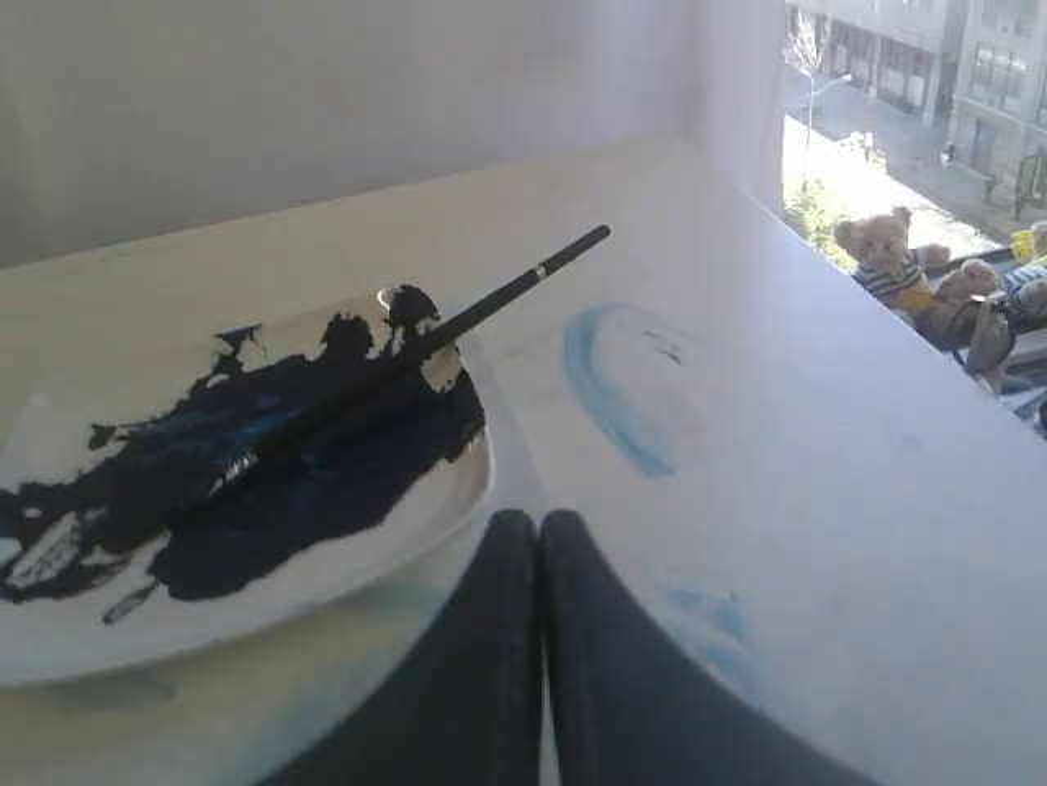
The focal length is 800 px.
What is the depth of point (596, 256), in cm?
55.0
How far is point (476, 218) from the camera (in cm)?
63.3
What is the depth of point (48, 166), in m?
0.73
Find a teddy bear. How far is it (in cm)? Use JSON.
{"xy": [892, 277], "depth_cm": 151.2}
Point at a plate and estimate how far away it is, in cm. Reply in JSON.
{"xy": [110, 441], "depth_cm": 43.7}
